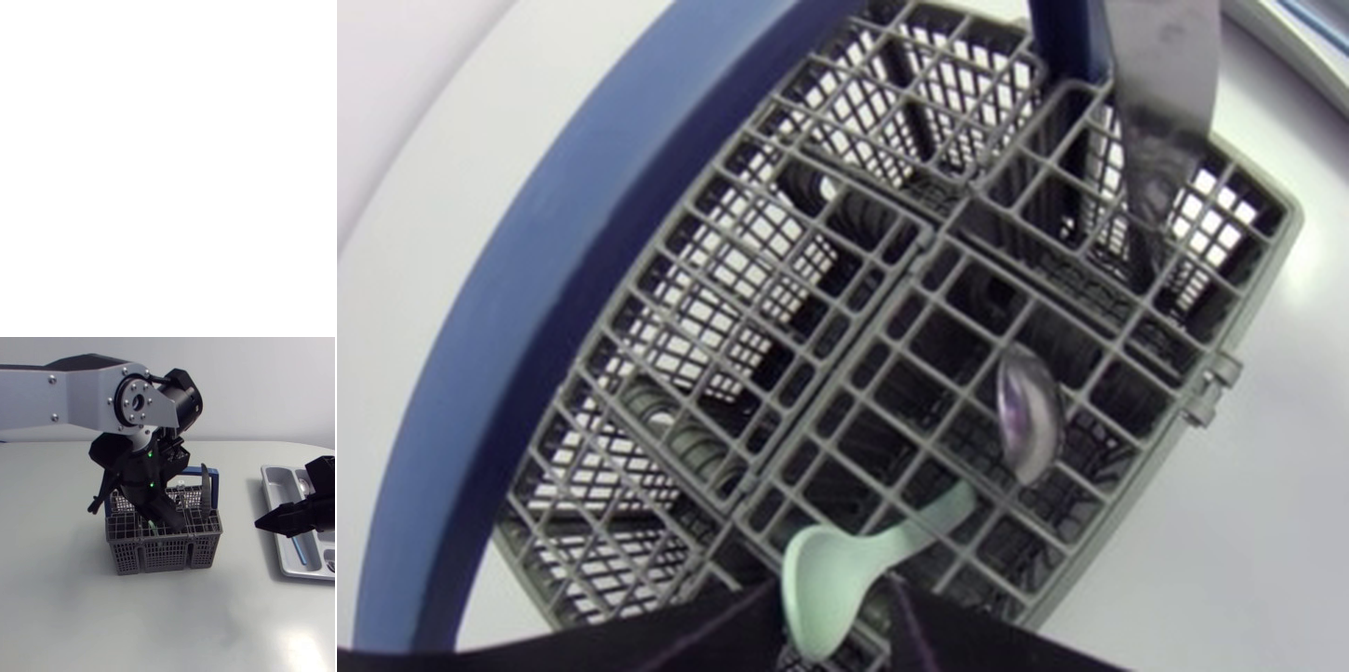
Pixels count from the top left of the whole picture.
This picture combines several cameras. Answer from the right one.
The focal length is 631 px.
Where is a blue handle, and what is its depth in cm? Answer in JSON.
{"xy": [541, 342], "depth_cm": 5.6}
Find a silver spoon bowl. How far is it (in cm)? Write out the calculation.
Position in the image: (1030, 418)
Edge pixels: (1029, 351), (1029, 484)
Span in the image = 484 - 351 = 133 px
Real span: about 2.7 cm
Depth = focal length * real span / span in the image = 631 * 2.7 / 133 = 12.8 cm
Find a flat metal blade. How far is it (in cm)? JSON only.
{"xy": [1164, 65], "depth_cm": 8.4}
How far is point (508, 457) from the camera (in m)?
0.06
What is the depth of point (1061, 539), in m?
0.13
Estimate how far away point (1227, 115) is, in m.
0.24
